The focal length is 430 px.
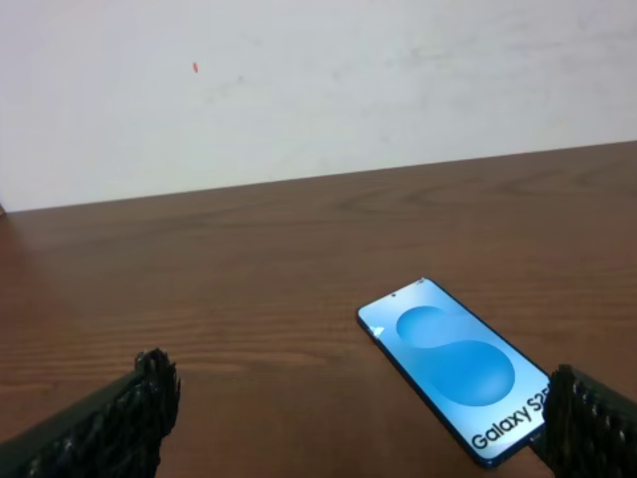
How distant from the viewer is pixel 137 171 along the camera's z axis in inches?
25.24

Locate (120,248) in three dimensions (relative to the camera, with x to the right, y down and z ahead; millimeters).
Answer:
(-232, 12, 531)

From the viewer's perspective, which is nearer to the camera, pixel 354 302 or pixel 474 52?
pixel 354 302

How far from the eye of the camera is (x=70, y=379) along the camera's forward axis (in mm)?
355

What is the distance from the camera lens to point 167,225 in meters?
0.568

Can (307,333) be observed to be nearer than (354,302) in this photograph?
Yes

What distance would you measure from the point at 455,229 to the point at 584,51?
30.3 centimetres

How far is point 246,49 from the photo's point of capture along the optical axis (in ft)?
1.783

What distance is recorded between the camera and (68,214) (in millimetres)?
653

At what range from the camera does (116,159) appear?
0.635m

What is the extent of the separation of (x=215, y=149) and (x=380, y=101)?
0.774 feet

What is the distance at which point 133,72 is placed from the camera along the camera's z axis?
1.869ft

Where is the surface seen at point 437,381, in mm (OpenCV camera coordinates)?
(78, 93, 275)

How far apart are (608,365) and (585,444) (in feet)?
0.773

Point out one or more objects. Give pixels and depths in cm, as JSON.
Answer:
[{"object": "pale wall", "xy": [357, 80], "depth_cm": 55.1}]

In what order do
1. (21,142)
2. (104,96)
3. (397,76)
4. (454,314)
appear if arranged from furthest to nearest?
(21,142) → (104,96) → (397,76) → (454,314)

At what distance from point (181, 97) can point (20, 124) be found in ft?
0.744

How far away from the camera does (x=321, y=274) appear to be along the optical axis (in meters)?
0.416
